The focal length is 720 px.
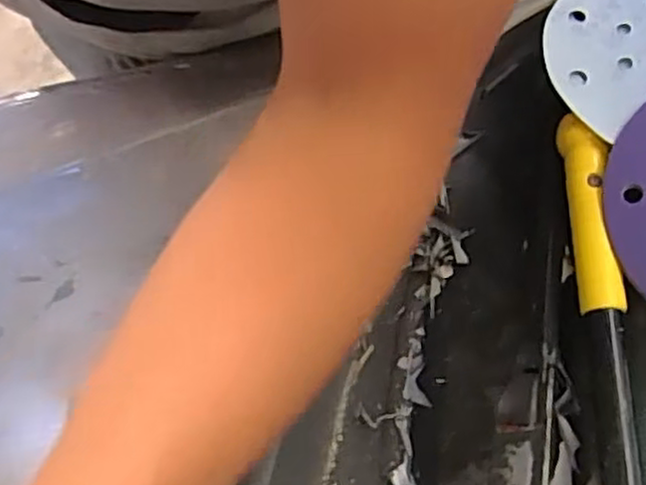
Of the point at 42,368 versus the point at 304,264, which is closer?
the point at 304,264

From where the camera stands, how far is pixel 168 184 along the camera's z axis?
42.7cm

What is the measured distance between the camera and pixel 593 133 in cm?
35.3

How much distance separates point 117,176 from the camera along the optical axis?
43.6 centimetres

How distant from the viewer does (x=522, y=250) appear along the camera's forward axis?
1.298ft

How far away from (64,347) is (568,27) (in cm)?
31.9

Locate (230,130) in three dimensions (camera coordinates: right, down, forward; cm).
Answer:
(-5.0, -6.4, 43.0)

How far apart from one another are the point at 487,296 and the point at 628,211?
0.327ft

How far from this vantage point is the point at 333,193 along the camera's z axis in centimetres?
24.7

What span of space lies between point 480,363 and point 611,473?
10.3 cm

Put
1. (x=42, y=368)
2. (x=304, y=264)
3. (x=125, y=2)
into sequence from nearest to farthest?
(x=304, y=264) < (x=42, y=368) < (x=125, y=2)

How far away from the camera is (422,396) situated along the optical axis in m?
0.404

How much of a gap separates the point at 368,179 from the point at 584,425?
174mm

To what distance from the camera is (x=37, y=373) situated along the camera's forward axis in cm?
39.5

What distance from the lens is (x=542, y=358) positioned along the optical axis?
34.2 cm

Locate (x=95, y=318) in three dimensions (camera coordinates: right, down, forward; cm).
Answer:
(-11.5, 3.9, 40.5)

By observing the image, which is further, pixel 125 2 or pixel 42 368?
pixel 125 2

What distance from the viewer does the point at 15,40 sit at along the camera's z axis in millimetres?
1647

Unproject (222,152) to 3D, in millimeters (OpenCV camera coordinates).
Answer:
(-54, -51, 426)

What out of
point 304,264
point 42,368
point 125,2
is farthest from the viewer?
point 125,2

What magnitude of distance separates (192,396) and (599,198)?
21.6cm

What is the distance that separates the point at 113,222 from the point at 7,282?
61 mm
